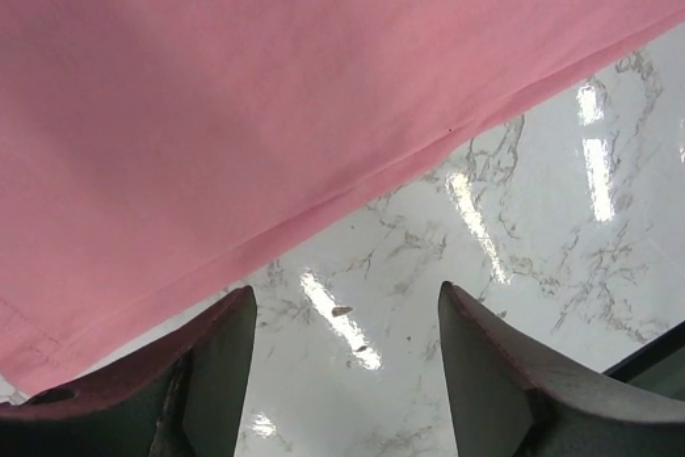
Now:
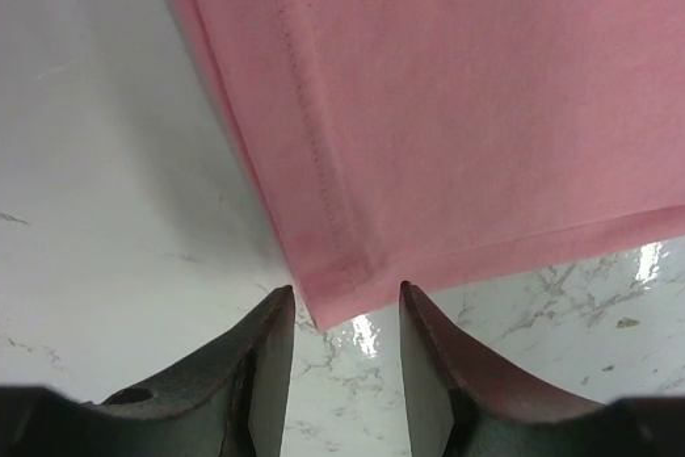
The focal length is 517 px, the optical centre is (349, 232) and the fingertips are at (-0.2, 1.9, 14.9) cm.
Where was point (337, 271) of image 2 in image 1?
[26, 351]
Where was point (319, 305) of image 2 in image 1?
[21, 380]
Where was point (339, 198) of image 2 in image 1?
out of view
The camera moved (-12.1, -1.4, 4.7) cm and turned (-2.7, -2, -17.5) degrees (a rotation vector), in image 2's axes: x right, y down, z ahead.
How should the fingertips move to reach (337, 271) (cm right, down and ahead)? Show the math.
Same point in image 1: (26, 351)
Lens distortion: small
With the camera's turn undone = (26, 351) rotated by (2.7, 2, 17.5) degrees = (35, 227)
Shift in x = 35 - 337 = -302 px
Pixels from centre = 35 - 349 = -314 px
Depth = (focal length * move right - pixels from centre * move ahead) / shift = (517 * (-12.1) - (-314) * 4.7) / (-302) = (-6255.7 - (-1475.8)) / (-302) = -4779.9 / (-302) = 15.8 cm
Right of the camera = (x - centre x) * depth / focal length = (337 - 349) * 15.8 / 517 = -0.4 cm
Down from the camera = (y - centre y) * depth / focal length = (271 - 232) * 15.8 / 517 = 1.2 cm
From the fingertips = (right, down, depth) - fingertips = (-0.4, 1.2, 15.8) - (-0.2, 1.9, 14.9) = (-0.2, -0.7, 0.9) cm
Is that point where the fingertips would close? maybe
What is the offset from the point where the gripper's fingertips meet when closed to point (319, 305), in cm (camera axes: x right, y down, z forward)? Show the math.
Same point in image 1: (21, 380)
Lens distortion: small
With the camera's turn undone = (21, 380) rotated by (2.7, 2, 17.5) degrees = (23, 252)
Shift in x = 23 - 319 = -296 px
Pixels from centre = 23 - 349 = -326 px
Depth = (focal length * move right - pixels from centre * move ahead) / shift = (517 * (-12.1) - (-326) * 4.7) / (-296) = (-6255.7 - (-1532.2)) / (-296) = -4723.5 / (-296) = 16.0 cm
Right of the camera = (x - centre x) * depth / focal length = (319 - 349) * 16.0 / 517 = -0.9 cm
Down from the camera = (y - centre y) * depth / focal length = (305 - 232) * 16.0 / 517 = 2.3 cm
From the fingertips = (right, down, depth) - fingertips = (-0.9, 2.3, 16.0) - (-0.2, 1.9, 14.9) = (-0.7, 0.4, 1.1) cm
Is that point where the fingertips would close? maybe
